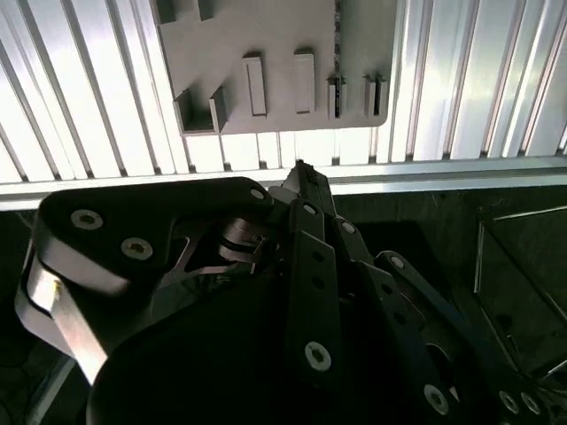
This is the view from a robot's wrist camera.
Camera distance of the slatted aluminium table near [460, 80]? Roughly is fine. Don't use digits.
Thirty-three centimetres.

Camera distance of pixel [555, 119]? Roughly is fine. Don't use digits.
Thirty-five centimetres.

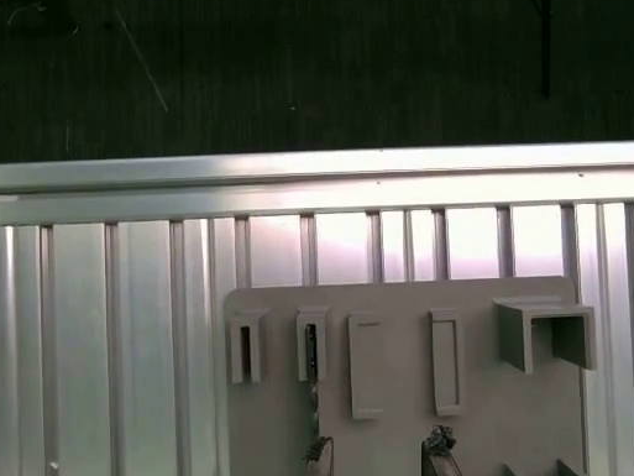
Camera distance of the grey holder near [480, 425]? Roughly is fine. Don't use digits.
Twenty-eight centimetres.

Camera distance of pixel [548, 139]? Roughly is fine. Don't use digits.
One hundred ten centimetres.

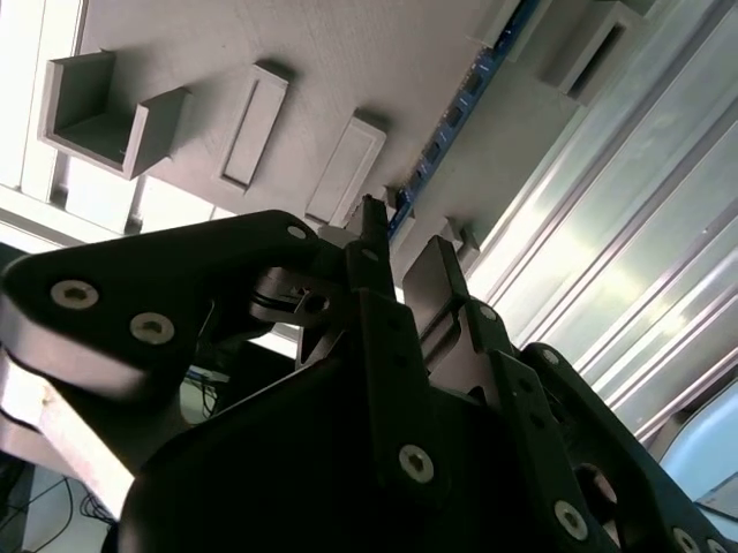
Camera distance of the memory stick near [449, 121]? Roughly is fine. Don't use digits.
Twenty centimetres.

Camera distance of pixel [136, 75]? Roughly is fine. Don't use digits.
Twenty centimetres.

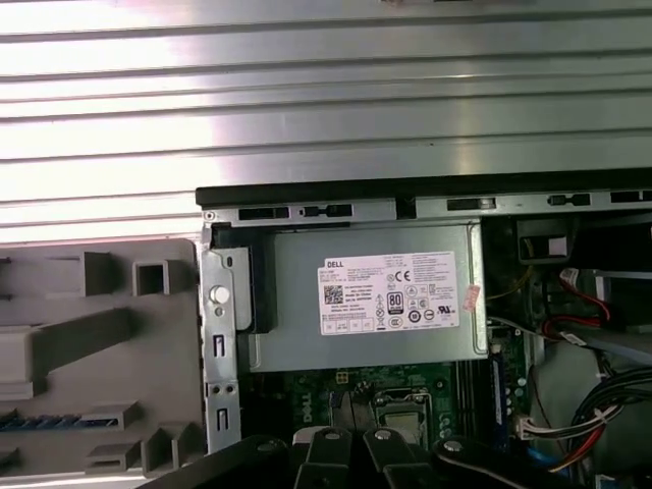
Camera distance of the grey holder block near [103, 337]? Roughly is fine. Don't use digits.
Thirty-three centimetres.

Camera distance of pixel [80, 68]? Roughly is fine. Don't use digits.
Thirty-eight centimetres.

